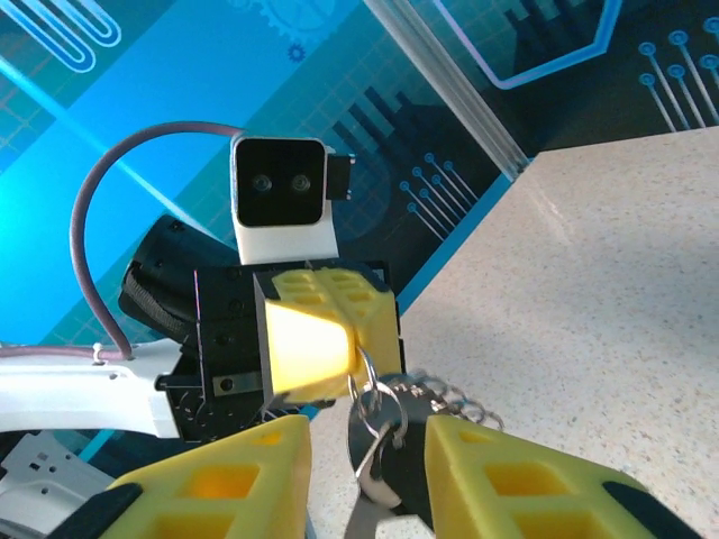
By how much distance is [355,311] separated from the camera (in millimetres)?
154

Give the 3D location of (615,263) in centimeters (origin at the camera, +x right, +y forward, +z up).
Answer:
(29.1, 50.0, 1.2)

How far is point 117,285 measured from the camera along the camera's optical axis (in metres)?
0.696

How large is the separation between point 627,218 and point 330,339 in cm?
52.4

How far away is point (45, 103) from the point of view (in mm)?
628

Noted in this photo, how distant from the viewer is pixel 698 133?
0.545 meters

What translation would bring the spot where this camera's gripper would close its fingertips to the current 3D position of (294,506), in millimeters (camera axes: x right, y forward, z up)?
(-13, -17, -6)

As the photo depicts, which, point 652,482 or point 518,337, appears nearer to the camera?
point 652,482

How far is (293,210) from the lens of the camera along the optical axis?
0.698 ft

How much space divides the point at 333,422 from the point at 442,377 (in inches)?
8.44

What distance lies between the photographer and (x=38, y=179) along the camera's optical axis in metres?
0.640

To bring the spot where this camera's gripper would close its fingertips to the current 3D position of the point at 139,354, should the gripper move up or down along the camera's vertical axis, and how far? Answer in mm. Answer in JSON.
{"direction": "down", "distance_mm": 25}

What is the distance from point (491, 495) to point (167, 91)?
30.08 inches

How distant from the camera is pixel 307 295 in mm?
166

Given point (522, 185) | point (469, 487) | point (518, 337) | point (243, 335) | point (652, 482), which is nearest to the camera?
point (469, 487)

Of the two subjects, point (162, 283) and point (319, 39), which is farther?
point (319, 39)

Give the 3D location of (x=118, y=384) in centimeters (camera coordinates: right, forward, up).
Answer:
(-17.3, 31.1, -7.9)

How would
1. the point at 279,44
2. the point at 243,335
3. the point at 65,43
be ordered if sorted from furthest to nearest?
the point at 279,44, the point at 65,43, the point at 243,335

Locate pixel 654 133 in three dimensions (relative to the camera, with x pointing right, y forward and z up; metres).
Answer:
(0.407, 0.604, 0.196)

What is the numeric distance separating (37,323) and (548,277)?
2.454 ft

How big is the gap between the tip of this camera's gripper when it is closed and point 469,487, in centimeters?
3.4

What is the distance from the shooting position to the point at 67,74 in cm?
63.2

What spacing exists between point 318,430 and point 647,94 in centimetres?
67.4

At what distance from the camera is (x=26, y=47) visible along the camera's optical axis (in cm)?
61.1

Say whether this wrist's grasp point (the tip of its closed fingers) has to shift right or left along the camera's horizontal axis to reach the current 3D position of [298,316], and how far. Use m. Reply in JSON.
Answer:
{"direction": "left", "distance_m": 0.023}

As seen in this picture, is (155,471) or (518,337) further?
(518,337)

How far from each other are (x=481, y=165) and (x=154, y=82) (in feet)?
1.968
